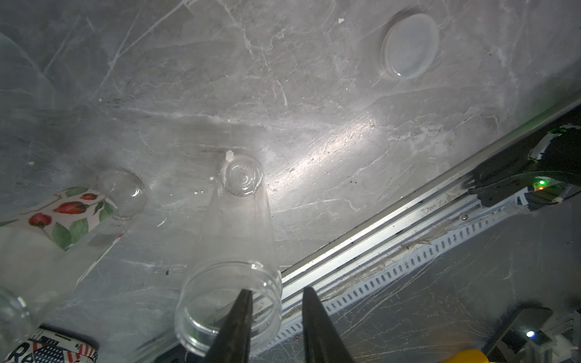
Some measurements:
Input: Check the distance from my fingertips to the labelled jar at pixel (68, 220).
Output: 18.9cm
